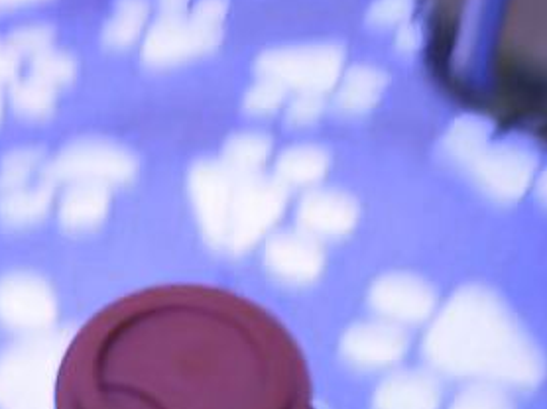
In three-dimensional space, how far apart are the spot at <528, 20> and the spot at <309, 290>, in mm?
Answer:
67mm.
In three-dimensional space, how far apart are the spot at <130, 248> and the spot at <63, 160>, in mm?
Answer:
29mm.
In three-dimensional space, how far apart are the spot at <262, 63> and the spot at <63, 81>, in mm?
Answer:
46mm.
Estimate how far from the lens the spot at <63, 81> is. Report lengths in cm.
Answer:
19.9cm.
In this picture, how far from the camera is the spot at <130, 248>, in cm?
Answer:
16.5cm.
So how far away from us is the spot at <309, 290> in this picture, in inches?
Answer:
6.4in.
